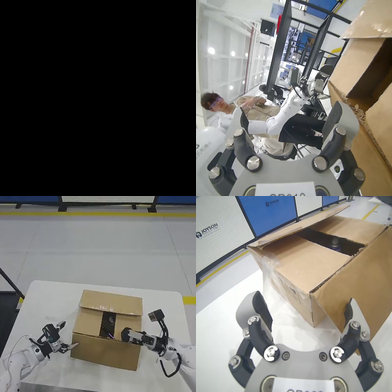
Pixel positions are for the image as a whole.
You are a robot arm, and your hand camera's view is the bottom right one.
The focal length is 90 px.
From where the picture was taken, the grey plate at <301, 368> is about 0.2 ft away.
The grey plate at <301, 368> and the surface at <330, 312> are 0.3 ft apart.
The camera's distance to the surface at <330, 312> comes out to 0.4 ft.
Checking the surface at <206, 272> against the surface at <307, 205>, the one with less depth is the surface at <206, 272>.
